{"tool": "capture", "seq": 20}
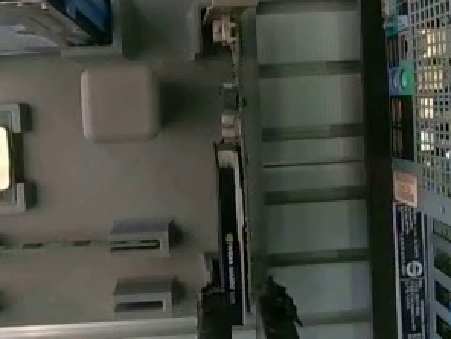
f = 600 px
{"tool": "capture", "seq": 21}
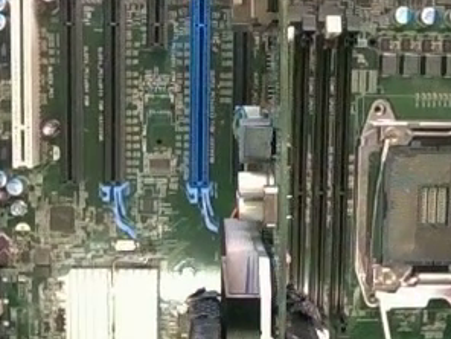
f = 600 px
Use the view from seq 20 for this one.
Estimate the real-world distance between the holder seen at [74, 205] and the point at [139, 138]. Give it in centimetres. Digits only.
16
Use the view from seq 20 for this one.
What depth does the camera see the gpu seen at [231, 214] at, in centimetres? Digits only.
30
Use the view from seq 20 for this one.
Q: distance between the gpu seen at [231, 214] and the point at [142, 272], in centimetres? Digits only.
10
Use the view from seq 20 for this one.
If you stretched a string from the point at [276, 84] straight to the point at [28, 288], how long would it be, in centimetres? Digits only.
20
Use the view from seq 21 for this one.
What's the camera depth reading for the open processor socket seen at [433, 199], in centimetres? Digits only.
30
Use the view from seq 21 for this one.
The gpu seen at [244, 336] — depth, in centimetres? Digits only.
13
